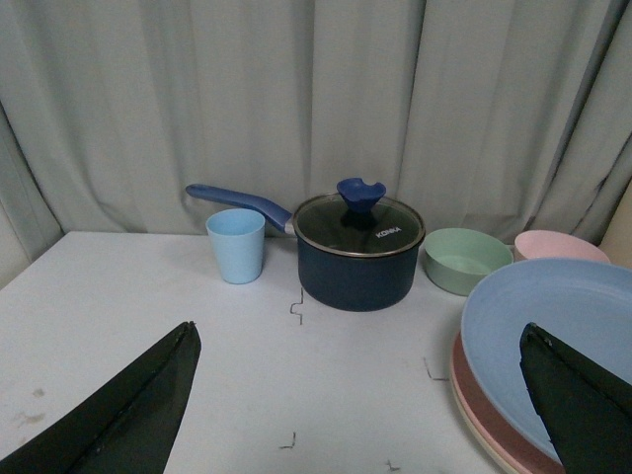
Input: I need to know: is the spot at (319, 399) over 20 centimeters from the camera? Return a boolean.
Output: True
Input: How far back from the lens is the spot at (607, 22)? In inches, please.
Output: Its depth is about 18.1 inches.
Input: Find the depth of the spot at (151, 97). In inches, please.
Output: It's 19.8 inches away.
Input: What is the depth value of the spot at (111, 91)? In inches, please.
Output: Around 19.6 inches.
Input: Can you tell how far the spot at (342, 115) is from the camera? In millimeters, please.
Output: About 511 millimeters.
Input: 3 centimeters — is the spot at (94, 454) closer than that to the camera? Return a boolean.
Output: False
